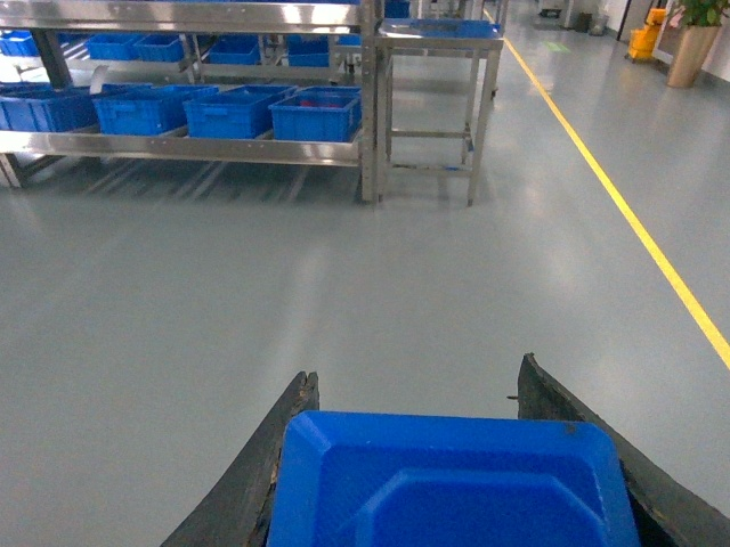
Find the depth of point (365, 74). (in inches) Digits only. 77.3
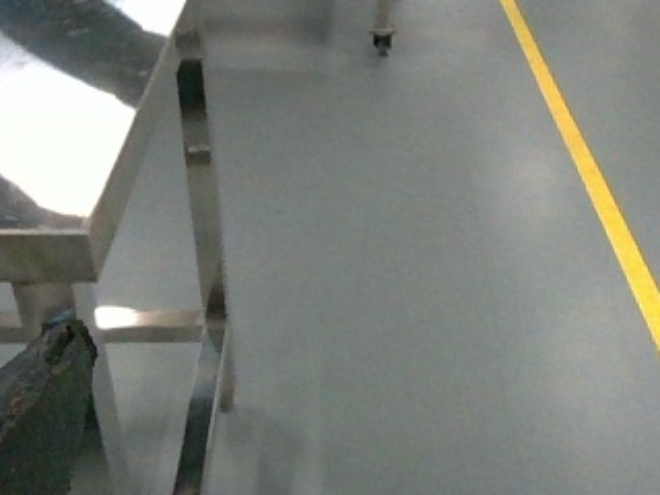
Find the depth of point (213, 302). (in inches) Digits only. 50.6
